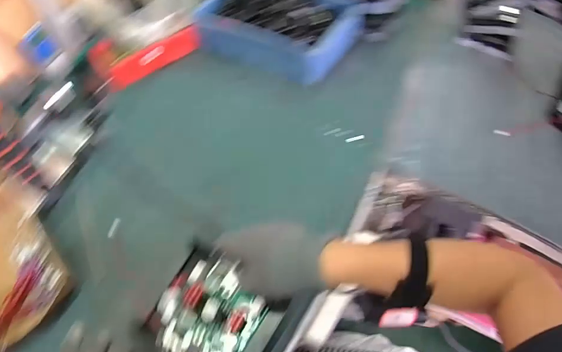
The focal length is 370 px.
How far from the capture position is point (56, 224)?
19.26 inches

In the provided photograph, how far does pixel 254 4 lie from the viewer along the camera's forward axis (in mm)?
640

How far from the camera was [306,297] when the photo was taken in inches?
16.95

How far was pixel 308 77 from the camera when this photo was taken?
61.9cm

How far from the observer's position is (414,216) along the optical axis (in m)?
0.867

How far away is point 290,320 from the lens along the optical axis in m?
0.409

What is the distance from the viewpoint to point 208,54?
2.319 ft

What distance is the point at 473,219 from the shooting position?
499 millimetres
